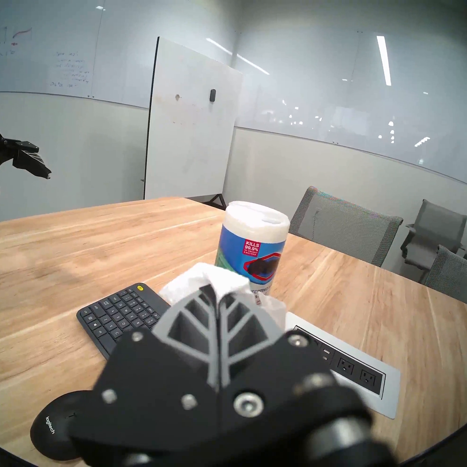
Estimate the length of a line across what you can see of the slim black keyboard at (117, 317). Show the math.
True size ≈ 13.6 cm
Endpoints: (90, 336), (155, 292)
Size in the image = √((155 - 90)² + (336 - 292)²) = 78 px
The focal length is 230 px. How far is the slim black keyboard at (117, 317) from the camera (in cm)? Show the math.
Distance = focal length × true size / size in the image = 230 × 13.6 / 78 = 40.1 cm
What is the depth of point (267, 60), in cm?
244.5
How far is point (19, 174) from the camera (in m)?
1.474
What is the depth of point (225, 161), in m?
2.915
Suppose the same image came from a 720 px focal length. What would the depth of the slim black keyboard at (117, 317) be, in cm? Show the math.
Distance = focal length × true size / size in the image = 720 × 13.6 / 78 = 125.5 cm
